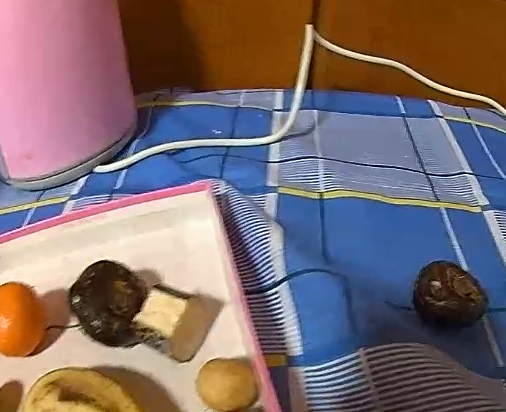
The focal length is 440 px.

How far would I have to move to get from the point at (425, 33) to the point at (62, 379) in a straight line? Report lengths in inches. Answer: 19.3
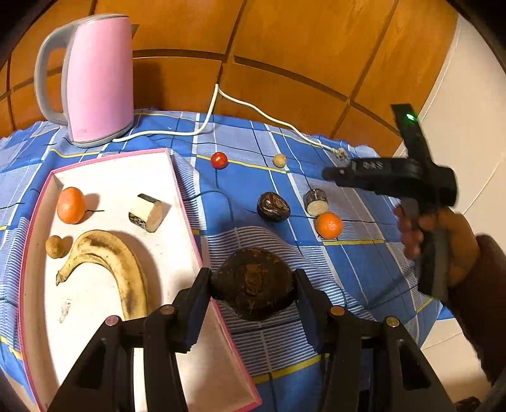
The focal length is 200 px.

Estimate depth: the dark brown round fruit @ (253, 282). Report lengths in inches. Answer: 3.9
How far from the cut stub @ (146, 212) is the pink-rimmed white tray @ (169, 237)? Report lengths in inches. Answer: 1.4
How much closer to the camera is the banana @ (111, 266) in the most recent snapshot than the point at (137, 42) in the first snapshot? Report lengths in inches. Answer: 14.5
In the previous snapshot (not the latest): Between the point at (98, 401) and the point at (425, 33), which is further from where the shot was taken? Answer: point at (425, 33)
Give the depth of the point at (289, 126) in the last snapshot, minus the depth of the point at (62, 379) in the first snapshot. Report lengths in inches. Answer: 11.1
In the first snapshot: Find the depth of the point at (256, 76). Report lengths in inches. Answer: 20.3
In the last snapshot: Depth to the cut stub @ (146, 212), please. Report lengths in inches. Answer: 6.5
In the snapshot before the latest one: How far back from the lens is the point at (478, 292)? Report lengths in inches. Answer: 8.7
